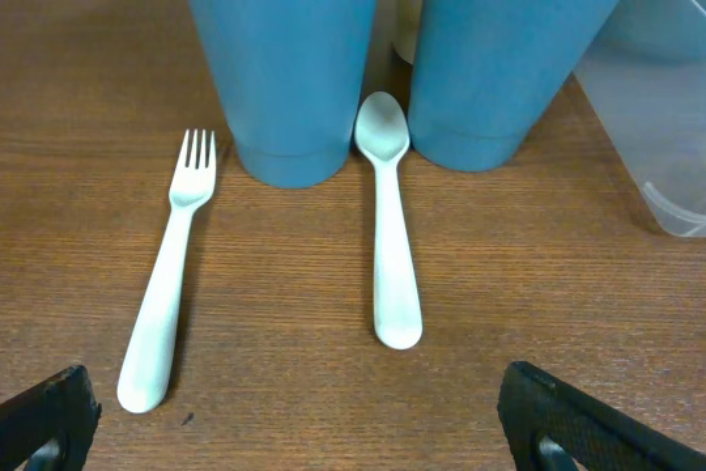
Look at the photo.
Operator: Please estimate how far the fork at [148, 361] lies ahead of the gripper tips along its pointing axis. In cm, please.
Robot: 7.5
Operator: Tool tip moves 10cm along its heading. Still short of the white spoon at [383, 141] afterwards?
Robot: Yes.
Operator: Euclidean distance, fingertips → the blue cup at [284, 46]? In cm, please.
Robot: 13.2
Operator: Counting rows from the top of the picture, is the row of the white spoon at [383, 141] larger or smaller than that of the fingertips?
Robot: Smaller.
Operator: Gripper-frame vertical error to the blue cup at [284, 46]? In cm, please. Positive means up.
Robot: 6.6
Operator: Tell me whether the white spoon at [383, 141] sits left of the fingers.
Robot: No.
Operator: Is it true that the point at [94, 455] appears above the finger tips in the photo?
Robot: No.
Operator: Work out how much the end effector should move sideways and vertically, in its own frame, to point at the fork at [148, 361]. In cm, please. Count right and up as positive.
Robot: (-6.8, -6.2)
